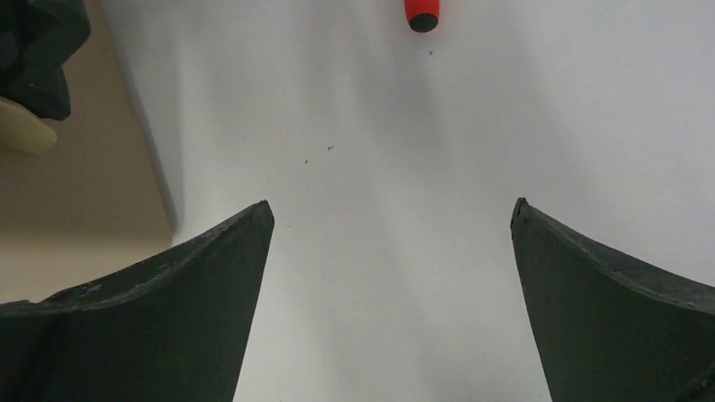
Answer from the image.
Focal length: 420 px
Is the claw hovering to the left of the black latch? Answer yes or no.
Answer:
no
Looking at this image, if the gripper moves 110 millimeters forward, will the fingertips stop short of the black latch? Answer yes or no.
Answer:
no
